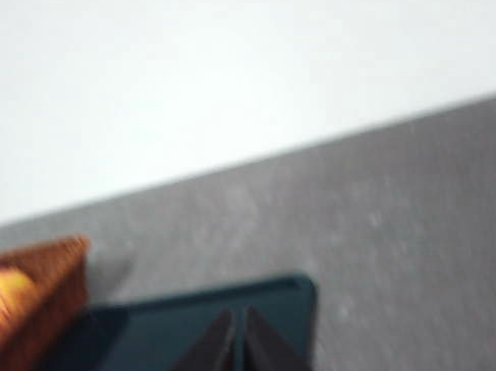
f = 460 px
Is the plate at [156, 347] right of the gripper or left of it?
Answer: Hmm, left.
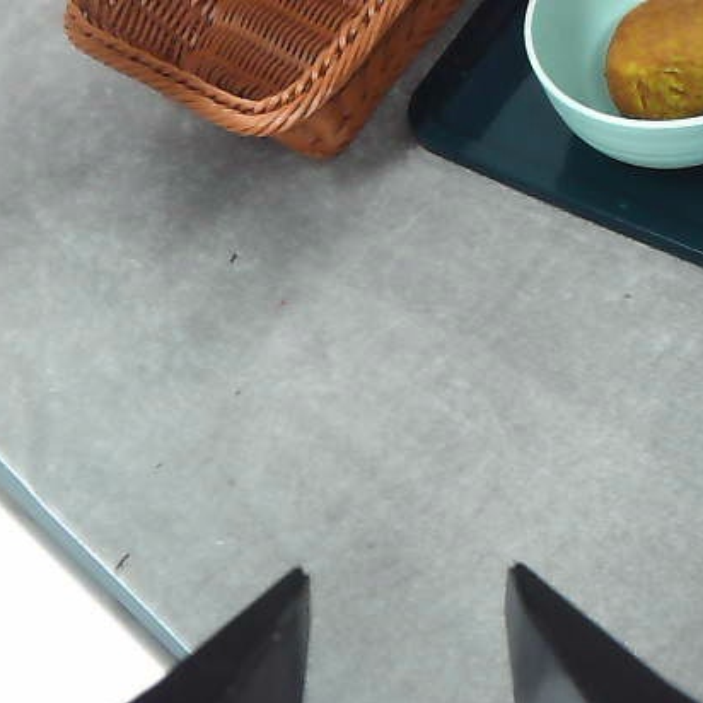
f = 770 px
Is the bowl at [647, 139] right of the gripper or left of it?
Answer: Hmm, right.
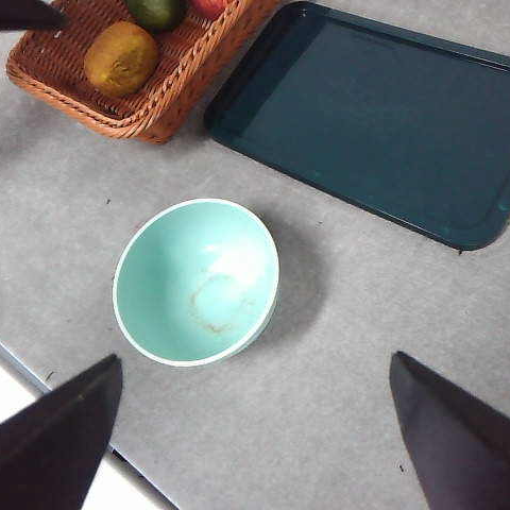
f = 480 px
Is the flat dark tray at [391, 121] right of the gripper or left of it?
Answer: Hmm, right.
